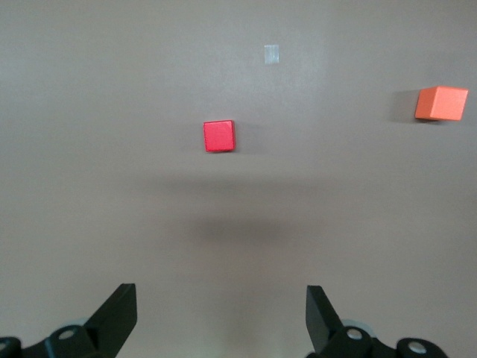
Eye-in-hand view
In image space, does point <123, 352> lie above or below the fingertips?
below
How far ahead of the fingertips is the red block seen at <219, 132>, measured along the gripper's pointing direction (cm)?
around 32.5 centimeters
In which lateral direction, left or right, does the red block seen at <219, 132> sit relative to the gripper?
left
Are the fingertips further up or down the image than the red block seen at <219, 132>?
down
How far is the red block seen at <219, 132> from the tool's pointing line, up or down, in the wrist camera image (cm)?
up 11.7 centimeters
